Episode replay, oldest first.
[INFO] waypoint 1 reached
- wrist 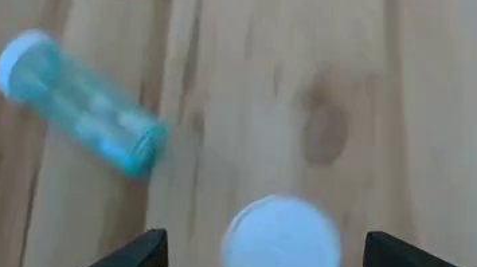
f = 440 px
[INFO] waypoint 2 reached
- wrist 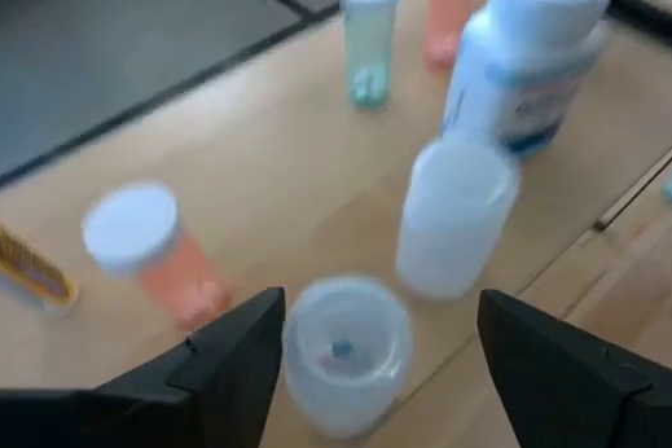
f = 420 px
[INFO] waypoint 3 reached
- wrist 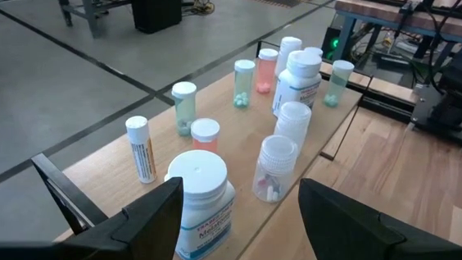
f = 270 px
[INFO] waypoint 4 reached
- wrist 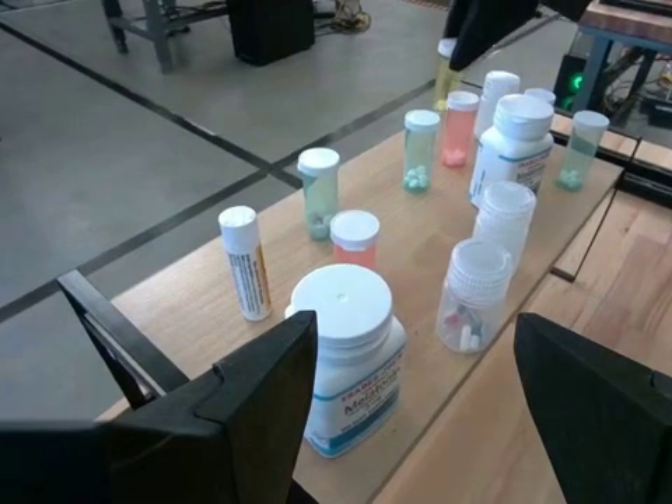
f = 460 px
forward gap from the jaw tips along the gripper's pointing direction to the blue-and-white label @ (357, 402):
6 cm
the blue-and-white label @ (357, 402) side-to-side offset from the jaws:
Left by 2 cm
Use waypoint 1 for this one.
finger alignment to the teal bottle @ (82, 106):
Left by 7 cm / up by 2 cm
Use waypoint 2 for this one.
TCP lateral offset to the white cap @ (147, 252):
Left by 7 cm
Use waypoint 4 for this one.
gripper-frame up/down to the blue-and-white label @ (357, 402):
Down by 7 cm
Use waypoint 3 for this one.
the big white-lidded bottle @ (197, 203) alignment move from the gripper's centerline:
Left by 3 cm / down by 4 cm
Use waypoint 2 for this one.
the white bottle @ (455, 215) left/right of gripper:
Right
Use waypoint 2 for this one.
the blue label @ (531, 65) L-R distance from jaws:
Right by 6 cm
